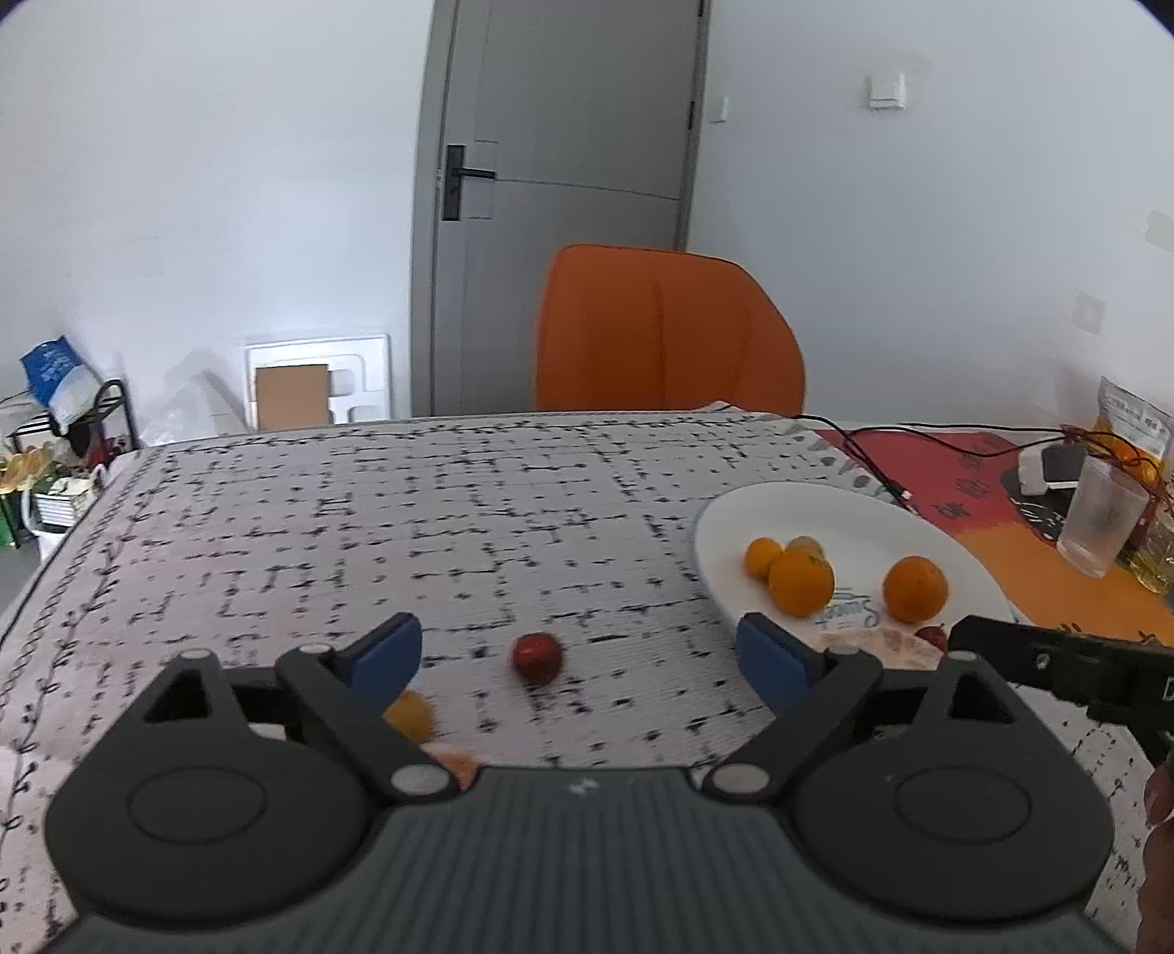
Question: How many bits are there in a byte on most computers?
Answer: Eight bits

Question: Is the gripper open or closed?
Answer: The gripper is open.

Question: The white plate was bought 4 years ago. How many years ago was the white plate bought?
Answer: 4 years

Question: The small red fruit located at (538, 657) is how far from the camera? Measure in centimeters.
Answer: 23.0 centimetres

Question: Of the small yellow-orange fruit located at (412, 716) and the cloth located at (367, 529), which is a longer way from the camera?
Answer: The cloth

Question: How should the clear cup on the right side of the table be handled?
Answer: Grip it gently and keep it upright

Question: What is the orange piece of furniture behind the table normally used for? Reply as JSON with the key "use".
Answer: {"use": "sitting on"}

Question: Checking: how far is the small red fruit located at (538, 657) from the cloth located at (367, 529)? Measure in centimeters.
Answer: 16.1 centimetres

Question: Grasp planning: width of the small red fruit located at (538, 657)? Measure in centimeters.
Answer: 2.4 centimetres

